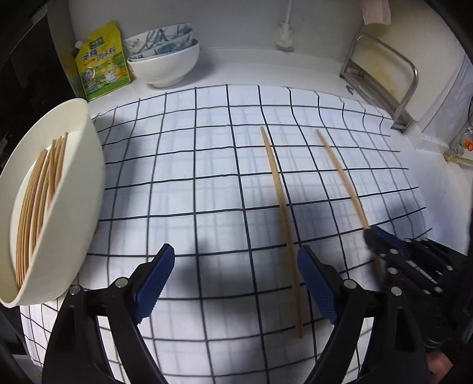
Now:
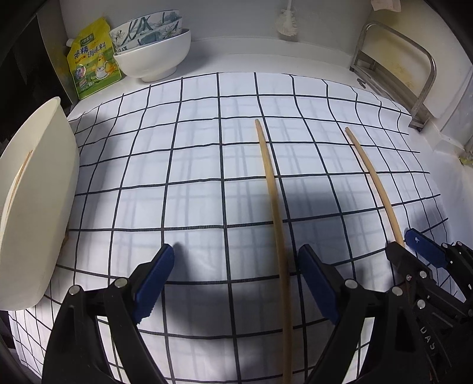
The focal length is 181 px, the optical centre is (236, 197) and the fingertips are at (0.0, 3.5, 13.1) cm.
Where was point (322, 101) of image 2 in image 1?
[314, 110]
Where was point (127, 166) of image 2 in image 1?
[155, 164]
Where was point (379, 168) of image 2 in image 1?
[361, 165]
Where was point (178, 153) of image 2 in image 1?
[200, 153]
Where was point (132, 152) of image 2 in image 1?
[158, 152]
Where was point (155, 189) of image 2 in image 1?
[184, 182]
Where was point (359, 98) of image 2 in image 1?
[346, 106]
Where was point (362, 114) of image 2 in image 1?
[348, 120]
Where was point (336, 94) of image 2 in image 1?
[326, 104]
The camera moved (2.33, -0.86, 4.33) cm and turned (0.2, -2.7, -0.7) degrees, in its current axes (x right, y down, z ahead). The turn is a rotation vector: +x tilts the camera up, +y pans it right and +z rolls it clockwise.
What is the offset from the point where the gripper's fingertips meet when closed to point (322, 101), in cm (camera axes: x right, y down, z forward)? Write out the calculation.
In image 1: (314, 110)
Lens distortion: too large to triangulate
Estimated depth ~ 19.2 cm
Right of the camera ~ 11.3 cm
Down from the camera ~ -12.6 cm
From the fingertips = (right, down, depth) - fingertips = (11.3, -12.6, 19.2) - (0.0, 3.5, 13.1) = (11.3, -16.1, 6.1) cm
Between the fingers? no
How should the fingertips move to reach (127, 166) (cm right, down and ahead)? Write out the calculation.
In image 1: (155, 164)
Lens distortion: too large to triangulate
Estimated depth ~ 15.3 cm
Right of the camera ~ -10.7 cm
Down from the camera ~ -3.1 cm
From the fingertips = (right, down, depth) - fingertips = (-10.7, -3.1, 15.3) - (0.0, 3.5, 13.1) = (-10.7, -6.6, 2.2) cm
Between the fingers? no
